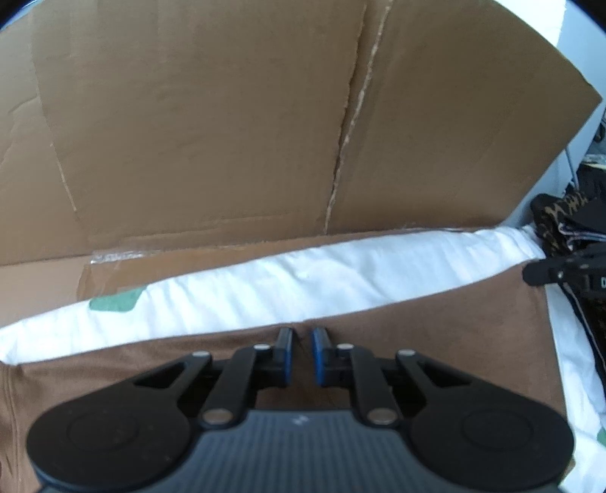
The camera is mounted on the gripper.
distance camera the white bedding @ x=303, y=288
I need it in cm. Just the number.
15.4
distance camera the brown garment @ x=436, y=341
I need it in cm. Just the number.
13.8
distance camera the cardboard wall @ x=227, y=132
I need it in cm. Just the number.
15.6
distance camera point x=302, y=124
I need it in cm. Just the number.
16.2
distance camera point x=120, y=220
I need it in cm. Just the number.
18.1
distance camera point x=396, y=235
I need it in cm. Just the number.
19.3
